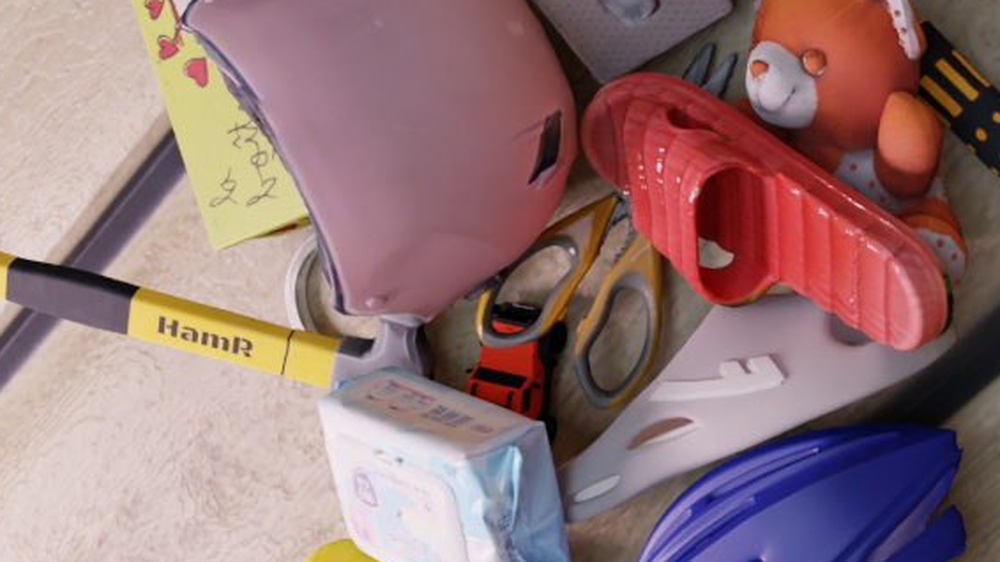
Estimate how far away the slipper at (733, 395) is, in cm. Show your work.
Edges: (564, 501), (950, 331)
True size parallel to the image plane ≈ 23.4 cm
Size in pixels = √((950 − 564)² + (501 − 331)²) = 422 px
Focal length ≈ 1620 px
Depth = focal length × true size ÷ size in pixels = 1620 × 23.4 ÷ 422 = 89.8 cm
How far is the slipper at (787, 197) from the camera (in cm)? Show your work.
Edges: (583, 110), (925, 344)
True size parallel to the image plane ≈ 21.4 cm
Size in pixels = √((925 − 583)² + (344 − 110)²) = 414 px
Depth = focal length × true size ÷ size in pixels = 1620 × 21.4 ÷ 414 = 83.7 cm
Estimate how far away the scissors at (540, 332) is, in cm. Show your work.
Edges: (728, 82), (468, 372)
True size parallel to the image plane ≈ 22.7 cm
Size in pixels = √((728 − 468)² + (372 − 82)²) = 389 px
Depth = focal length × true size ÷ size in pixels = 1620 × 22.7 ÷ 389 = 94.5 cm
